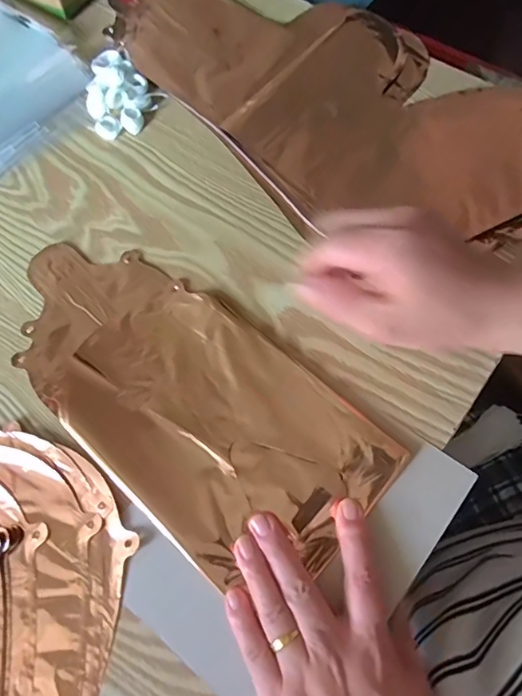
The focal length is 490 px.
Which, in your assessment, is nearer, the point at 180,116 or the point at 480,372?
the point at 480,372

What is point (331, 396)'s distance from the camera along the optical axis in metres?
0.34

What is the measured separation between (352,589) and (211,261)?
247 mm

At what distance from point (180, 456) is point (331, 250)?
0.540 ft

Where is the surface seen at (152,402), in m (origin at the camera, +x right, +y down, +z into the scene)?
(-0.075, 0.038, 0.340)

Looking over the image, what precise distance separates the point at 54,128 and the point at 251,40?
0.20 meters

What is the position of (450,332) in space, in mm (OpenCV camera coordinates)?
(101, -8, 263)

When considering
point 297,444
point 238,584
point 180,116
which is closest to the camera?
point 238,584

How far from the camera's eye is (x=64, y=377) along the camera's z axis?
1.113 ft

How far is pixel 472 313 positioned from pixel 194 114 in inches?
12.38

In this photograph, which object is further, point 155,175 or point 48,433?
point 155,175

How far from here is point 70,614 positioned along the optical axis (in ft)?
0.97

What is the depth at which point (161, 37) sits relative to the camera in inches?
18.47

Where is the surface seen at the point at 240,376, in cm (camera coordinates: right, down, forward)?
(-1.4, 2.0, 34.3)

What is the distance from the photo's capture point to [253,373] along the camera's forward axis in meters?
0.34

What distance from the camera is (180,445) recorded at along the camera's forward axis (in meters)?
0.33

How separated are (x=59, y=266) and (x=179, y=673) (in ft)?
0.96

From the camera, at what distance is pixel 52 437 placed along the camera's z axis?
338 mm

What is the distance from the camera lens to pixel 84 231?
40.0 cm

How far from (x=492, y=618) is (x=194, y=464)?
22.6 centimetres

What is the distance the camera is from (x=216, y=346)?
13.89 inches

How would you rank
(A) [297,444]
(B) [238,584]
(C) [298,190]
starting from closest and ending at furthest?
(B) [238,584], (A) [297,444], (C) [298,190]
